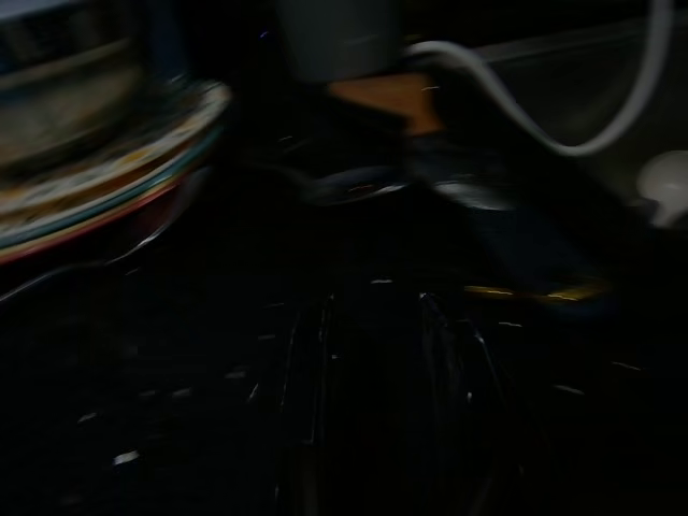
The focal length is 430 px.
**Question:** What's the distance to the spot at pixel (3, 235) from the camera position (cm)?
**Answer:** The camera is 18.7 cm from the spot at pixel (3, 235).

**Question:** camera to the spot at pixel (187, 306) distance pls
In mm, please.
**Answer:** I'd estimate 171 mm.

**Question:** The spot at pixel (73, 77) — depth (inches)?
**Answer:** Estimated at 8.9 in.

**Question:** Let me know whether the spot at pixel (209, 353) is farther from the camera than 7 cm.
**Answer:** Yes

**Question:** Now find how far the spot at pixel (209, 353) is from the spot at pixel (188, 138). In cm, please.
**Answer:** It's about 13.9 cm.

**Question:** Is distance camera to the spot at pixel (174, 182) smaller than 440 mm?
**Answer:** Yes

